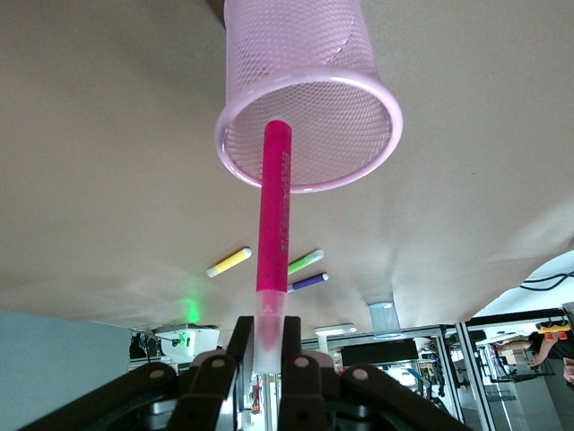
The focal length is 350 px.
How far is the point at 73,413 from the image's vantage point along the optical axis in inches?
3.63

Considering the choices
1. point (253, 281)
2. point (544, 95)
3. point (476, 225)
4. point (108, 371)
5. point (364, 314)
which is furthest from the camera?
point (364, 314)

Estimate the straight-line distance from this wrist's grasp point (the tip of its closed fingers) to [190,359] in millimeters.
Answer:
1051

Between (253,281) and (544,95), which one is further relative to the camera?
(253,281)

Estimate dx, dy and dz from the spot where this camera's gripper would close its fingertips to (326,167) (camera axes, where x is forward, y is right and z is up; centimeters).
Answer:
(4.1, 3.2, 9.3)

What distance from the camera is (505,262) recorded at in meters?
0.754

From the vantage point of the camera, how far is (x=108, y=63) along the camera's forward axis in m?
0.228

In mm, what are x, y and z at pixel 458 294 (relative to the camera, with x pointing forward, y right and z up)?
(1041, 510, -225)

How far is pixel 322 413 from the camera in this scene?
8.7cm

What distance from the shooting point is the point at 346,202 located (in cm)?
43.6

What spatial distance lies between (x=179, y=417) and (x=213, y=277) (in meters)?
0.612

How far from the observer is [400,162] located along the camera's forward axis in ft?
1.195

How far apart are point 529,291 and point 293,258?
91.7 centimetres

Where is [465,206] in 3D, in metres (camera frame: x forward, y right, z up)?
(0.475, 0.242, 0.018)

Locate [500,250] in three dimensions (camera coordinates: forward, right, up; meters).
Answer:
(0.669, 0.410, -0.060)

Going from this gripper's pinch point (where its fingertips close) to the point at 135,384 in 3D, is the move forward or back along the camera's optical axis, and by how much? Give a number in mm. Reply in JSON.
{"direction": "back", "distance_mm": 60}

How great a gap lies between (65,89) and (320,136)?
7.38 inches

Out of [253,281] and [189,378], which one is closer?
[189,378]

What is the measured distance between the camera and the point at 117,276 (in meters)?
0.619

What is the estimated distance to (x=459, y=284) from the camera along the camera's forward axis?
2.999 feet

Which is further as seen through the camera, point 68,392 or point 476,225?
point 68,392

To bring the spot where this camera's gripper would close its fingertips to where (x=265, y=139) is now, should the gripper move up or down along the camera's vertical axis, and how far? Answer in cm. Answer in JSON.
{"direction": "up", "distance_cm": 10.2}

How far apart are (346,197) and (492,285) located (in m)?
0.773

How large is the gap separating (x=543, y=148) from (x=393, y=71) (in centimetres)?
22.1

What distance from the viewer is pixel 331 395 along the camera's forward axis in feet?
0.355

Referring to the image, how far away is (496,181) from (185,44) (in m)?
0.379

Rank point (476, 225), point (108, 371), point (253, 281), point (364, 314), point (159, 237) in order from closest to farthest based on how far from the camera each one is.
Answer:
point (159, 237) < point (476, 225) < point (253, 281) < point (108, 371) < point (364, 314)
